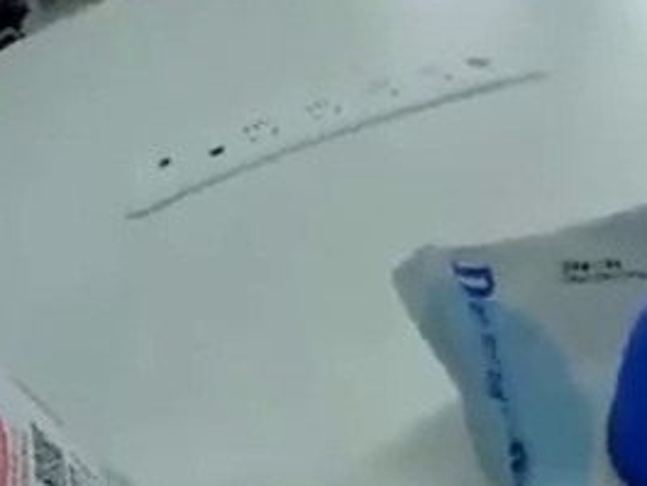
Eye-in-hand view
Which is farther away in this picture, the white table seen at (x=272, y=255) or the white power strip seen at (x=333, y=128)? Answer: The white power strip
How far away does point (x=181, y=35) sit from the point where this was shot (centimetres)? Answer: 49.0 cm
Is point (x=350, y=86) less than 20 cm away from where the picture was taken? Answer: No
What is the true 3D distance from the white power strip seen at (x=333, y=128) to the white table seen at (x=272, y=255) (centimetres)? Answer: 10.8 cm
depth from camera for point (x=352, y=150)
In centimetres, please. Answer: 29.2 cm
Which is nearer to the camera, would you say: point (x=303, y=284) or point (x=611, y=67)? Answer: Point (x=303, y=284)
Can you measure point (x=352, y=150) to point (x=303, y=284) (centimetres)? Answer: 10.1 cm
